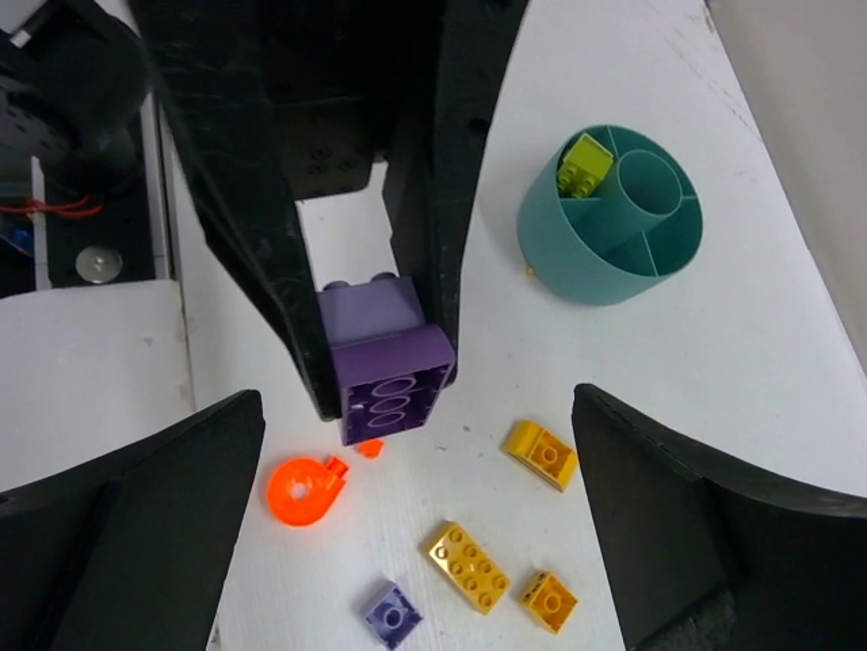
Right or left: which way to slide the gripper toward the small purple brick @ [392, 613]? left
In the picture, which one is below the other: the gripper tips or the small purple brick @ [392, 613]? the small purple brick @ [392, 613]
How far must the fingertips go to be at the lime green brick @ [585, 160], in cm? approximately 32.2 centimeters
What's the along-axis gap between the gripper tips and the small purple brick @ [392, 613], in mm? approximately 8 millimeters
